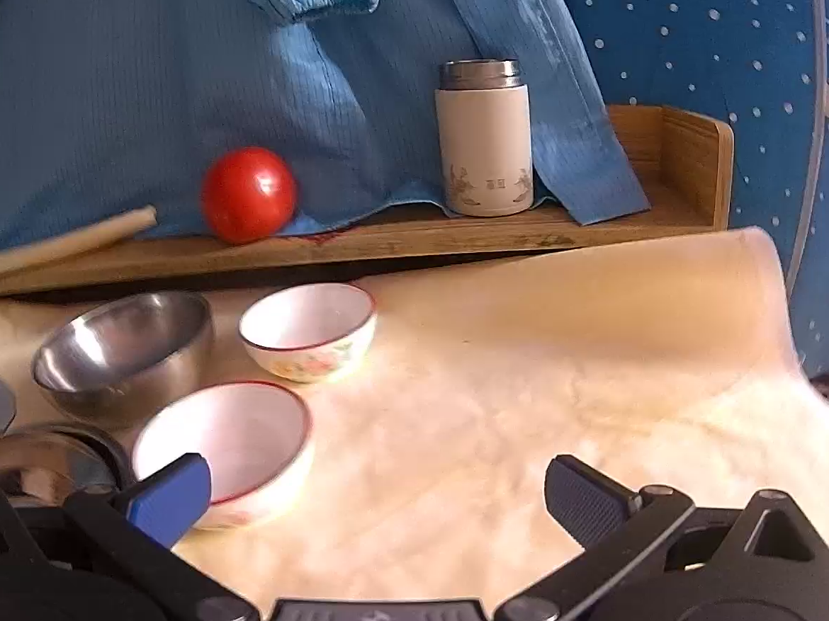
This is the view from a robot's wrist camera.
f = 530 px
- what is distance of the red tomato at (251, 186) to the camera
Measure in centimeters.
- It's roughly 34.9 cm from the lens.
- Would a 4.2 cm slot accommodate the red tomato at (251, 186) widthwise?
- nope
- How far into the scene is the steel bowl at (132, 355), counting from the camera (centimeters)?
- The steel bowl at (132, 355) sits about 32.9 cm away.
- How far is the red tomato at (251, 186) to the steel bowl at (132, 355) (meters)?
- Somewhere around 0.142 m.
